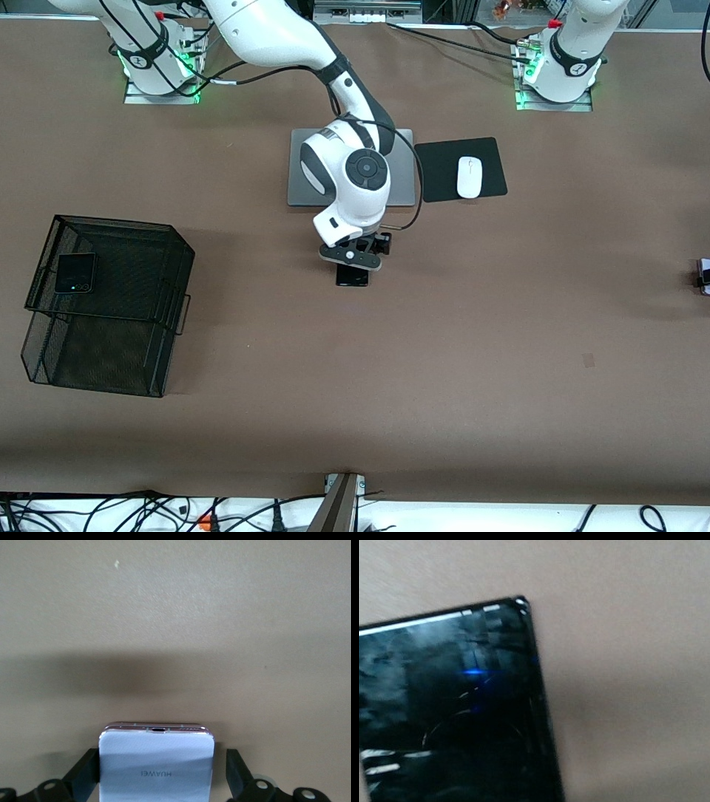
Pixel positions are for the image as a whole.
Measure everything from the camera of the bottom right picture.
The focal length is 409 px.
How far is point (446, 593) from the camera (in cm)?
15.6
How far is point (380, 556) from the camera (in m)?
0.15
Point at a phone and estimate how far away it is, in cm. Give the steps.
Pixel: (460, 772)
Edge pixels: (368, 795), (556, 761)
Size in the image = √((556 − 368)² + (795 − 761)²) = 191 px
Physical size ≈ 7.1 cm
Distance = focal length × physical size / size in the image = 409 × 7.1 / 191 = 15.2 cm
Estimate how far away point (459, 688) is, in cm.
14.9
